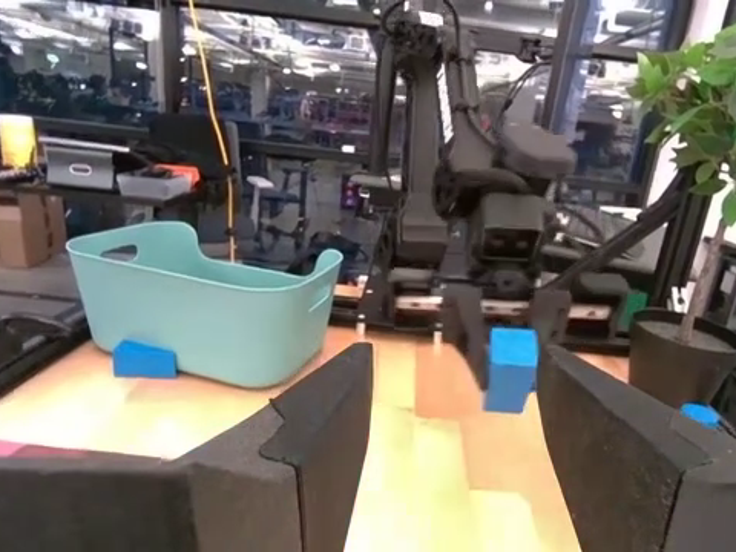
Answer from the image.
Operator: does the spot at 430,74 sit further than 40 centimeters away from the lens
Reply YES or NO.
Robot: YES.
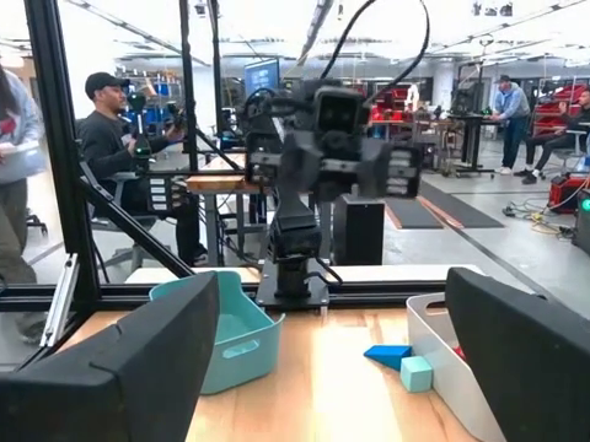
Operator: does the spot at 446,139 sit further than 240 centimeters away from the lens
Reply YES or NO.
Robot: YES.
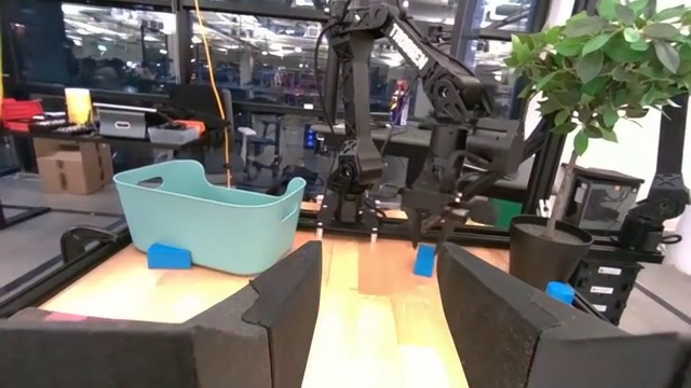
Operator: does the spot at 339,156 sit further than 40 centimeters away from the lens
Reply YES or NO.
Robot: YES.
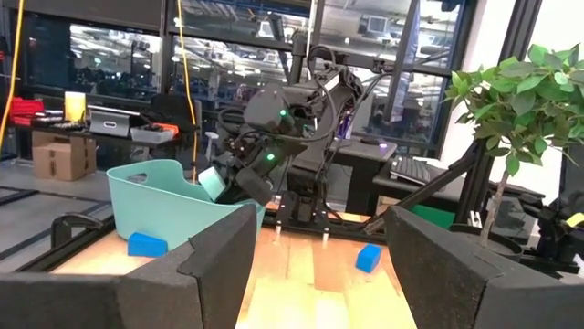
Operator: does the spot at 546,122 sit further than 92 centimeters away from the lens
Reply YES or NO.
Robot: NO.
